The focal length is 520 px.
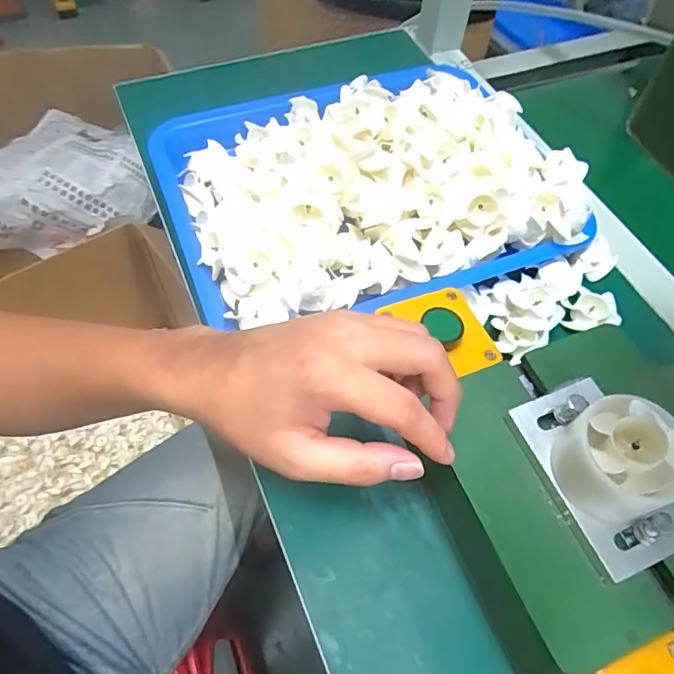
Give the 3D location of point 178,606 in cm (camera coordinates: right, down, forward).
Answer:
(-14.8, 25.2, 48.9)

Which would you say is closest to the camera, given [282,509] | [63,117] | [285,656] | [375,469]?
[375,469]

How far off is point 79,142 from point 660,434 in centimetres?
103.9

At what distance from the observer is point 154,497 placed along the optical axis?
504 mm

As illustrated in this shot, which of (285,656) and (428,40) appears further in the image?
(285,656)

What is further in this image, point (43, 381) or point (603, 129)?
point (603, 129)

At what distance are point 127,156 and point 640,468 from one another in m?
0.934

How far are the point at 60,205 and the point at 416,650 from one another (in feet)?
2.990

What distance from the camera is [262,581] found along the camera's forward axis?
937 millimetres

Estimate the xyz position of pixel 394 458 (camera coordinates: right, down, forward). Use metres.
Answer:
(0.028, 0.058, 0.250)

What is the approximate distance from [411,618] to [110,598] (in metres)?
0.281

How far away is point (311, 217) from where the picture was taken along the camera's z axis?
1.275 ft

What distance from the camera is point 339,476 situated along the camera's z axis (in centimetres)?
24.7

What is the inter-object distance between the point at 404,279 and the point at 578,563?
21.7cm

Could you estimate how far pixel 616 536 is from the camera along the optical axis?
26.9 centimetres

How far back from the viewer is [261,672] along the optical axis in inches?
35.68

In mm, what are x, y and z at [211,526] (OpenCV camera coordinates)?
(-125, 188, 519)

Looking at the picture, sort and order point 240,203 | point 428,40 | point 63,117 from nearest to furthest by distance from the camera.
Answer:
point 240,203 → point 428,40 → point 63,117

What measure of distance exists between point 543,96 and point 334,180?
37.7 cm

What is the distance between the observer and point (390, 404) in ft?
0.774

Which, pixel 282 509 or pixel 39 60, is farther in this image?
pixel 39 60

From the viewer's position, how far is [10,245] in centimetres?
94.6

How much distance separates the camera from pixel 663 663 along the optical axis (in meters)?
0.254
